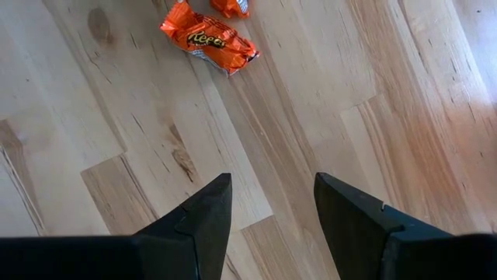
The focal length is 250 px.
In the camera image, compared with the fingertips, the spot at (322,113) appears higher.
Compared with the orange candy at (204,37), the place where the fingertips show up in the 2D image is lower.
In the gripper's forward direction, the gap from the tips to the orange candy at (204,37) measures 11 cm.
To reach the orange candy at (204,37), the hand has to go left.
